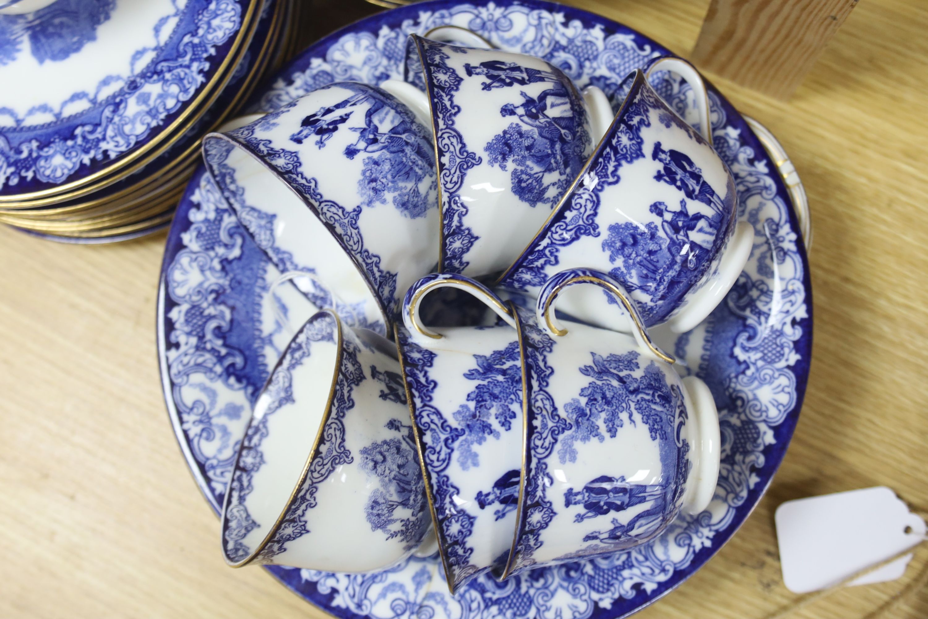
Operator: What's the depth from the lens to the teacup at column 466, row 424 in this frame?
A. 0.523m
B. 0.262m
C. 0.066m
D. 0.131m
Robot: B
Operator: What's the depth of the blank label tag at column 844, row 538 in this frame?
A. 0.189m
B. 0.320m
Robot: B
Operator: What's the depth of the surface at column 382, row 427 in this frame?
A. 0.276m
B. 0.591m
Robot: A
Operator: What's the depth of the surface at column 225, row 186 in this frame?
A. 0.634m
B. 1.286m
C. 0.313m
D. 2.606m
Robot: C
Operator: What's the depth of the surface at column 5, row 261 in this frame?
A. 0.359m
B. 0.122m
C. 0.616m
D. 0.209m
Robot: A
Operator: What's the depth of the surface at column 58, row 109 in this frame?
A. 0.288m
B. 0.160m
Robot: A
